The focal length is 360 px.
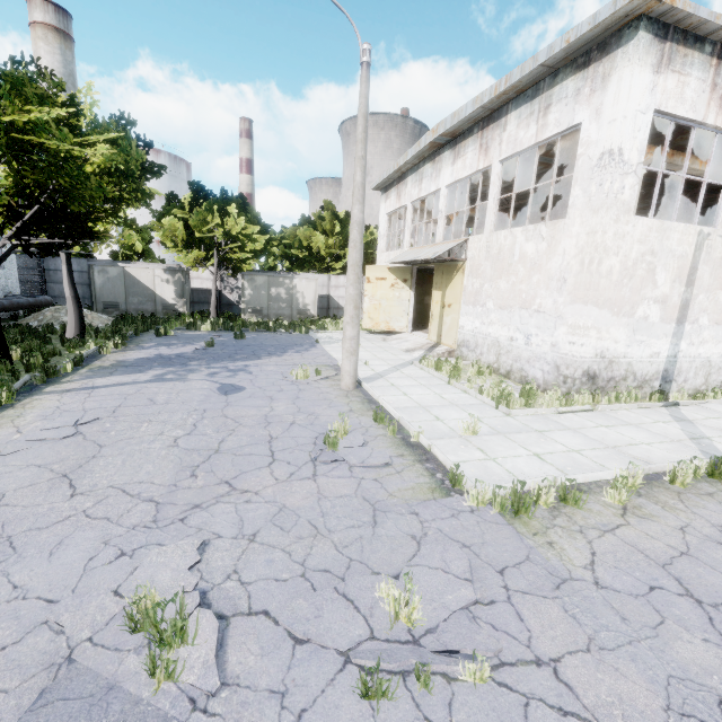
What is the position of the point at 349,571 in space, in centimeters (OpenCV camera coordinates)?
(-13, 232, 398)

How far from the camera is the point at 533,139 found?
39.7 feet

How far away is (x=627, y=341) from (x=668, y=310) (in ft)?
5.61

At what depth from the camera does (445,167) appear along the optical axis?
17547 mm

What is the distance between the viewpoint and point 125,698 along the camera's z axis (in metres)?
2.65

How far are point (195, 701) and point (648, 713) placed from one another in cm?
344

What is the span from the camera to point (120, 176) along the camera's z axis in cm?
1159

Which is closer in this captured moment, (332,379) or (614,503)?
(614,503)

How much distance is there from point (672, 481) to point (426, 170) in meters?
18.0

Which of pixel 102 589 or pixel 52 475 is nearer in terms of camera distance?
pixel 102 589

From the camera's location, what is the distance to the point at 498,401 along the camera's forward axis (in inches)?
381

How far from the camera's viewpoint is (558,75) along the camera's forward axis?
36.4 ft

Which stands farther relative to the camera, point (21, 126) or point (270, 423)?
point (21, 126)

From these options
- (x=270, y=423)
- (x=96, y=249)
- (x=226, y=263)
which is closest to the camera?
(x=270, y=423)

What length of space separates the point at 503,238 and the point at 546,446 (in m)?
8.82

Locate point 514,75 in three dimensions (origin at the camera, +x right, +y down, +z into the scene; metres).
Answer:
(5.13, -9.52, 12.02)

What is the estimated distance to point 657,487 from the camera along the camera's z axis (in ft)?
20.2

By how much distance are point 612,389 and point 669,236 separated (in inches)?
186

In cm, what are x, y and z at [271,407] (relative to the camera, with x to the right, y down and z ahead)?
(-220, 115, 888)

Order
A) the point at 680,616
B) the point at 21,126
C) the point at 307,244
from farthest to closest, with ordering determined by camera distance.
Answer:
1. the point at 307,244
2. the point at 21,126
3. the point at 680,616

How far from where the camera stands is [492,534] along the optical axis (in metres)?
4.73

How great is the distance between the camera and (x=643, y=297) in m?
10.7

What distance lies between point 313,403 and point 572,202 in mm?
9532
